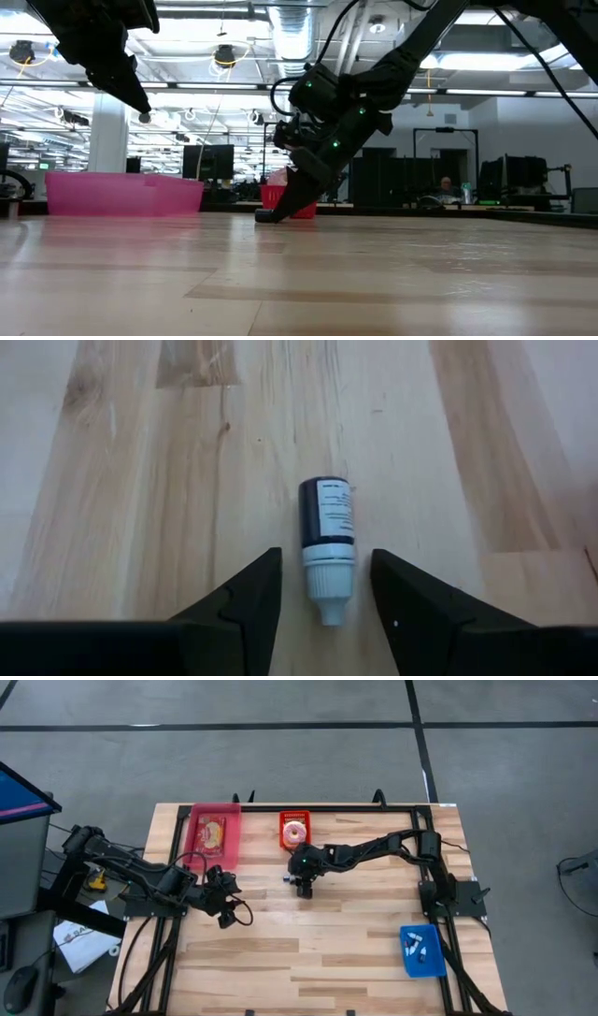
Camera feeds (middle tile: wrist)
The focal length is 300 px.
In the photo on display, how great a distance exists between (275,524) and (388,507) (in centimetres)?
4.5

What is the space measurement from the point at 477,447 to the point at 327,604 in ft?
0.295

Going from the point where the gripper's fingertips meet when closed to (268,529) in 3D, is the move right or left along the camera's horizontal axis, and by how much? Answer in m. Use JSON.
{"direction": "left", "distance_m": 0.023}

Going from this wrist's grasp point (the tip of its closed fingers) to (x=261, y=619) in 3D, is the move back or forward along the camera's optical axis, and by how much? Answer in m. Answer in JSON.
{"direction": "back", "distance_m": 0.037}

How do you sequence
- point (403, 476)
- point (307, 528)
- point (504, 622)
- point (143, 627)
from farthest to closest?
point (403, 476) > point (307, 528) > point (504, 622) > point (143, 627)

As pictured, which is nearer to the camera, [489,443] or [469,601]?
[469,601]

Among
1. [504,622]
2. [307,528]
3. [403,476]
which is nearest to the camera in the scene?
[504,622]

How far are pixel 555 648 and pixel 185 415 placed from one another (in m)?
0.146

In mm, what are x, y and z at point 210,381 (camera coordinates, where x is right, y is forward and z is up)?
(-43, 145, 62)

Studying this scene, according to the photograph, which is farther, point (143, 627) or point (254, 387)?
point (254, 387)

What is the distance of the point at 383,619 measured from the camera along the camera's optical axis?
0.094m

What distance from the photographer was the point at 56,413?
0.144 m

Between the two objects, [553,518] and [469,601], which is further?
[553,518]

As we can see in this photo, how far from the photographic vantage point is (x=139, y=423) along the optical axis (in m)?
0.139

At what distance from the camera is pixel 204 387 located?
0.144 meters

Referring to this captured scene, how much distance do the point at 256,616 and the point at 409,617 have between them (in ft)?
0.127

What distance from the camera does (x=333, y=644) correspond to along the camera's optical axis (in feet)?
0.341

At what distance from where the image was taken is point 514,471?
121mm

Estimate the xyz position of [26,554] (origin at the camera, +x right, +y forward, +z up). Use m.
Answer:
(-0.110, 0.121, -0.018)

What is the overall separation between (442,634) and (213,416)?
123 mm

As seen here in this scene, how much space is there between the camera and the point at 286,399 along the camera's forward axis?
5.47 inches

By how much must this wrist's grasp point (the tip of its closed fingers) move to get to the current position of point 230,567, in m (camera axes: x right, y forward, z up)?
(-0.036, 0.006, -0.003)

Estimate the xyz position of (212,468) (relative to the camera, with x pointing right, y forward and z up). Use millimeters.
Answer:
(-37, 129, 18)

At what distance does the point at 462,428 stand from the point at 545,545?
0.183 feet

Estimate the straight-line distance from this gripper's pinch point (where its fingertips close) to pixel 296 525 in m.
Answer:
0.020

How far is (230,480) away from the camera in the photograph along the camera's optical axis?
4.99 inches

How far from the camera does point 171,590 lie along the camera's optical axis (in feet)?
0.371
